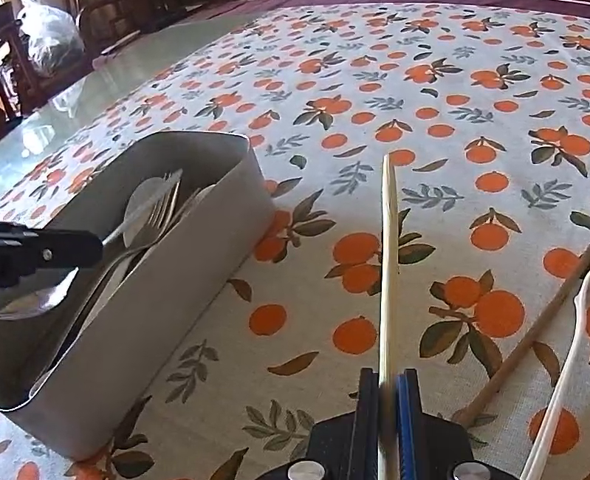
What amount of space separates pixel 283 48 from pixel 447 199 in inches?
16.34

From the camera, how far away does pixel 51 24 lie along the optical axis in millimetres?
1664

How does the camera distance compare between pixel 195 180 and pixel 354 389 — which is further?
pixel 195 180

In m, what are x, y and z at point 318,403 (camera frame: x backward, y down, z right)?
(-0.192, 0.072, 0.009)

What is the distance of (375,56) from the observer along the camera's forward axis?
0.48 m

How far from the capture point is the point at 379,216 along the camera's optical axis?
0.27m

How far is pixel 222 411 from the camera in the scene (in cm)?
20.3

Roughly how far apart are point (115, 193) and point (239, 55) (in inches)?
14.83

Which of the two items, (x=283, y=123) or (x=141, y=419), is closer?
(x=141, y=419)

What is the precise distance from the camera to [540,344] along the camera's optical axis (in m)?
0.18

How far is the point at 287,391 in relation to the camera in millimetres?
201

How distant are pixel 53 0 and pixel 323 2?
1.48m

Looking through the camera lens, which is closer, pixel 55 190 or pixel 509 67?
pixel 509 67

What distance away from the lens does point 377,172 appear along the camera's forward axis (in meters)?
0.31

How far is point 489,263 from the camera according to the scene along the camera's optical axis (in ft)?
0.72

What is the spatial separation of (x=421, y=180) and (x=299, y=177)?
0.290ft

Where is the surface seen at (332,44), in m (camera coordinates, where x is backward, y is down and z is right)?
(-0.545, -0.250, 0.039)
